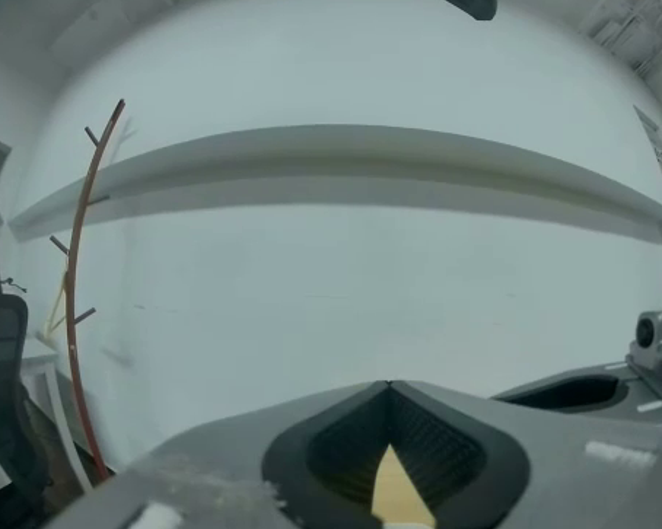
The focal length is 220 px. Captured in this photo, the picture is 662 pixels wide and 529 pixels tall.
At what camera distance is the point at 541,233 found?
52.5cm

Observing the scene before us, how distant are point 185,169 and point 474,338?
1100mm

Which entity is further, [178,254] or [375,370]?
[178,254]

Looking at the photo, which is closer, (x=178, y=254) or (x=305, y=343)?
(x=305, y=343)

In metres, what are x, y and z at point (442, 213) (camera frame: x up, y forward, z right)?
(0.154, 0.583, 0.324)

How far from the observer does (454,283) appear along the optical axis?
21.84 inches

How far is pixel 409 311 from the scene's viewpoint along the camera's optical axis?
565 mm

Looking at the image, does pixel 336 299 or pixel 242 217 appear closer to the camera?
pixel 336 299

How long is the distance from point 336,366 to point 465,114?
782mm

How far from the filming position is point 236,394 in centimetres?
60.6

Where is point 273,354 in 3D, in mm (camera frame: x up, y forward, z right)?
(-252, 603, -168)

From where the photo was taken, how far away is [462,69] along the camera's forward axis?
1.580 feet

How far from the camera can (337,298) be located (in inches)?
23.48

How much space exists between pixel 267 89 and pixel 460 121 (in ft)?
1.802

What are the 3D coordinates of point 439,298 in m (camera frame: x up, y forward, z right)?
(-0.095, 0.556, 0.299)

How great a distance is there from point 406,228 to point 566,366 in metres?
0.772

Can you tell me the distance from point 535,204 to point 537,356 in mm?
525

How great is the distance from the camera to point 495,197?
0.564m

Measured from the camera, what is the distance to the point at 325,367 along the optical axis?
1.898 ft

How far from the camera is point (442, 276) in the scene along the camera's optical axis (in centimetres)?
56.2

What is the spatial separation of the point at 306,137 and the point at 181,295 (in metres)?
0.607
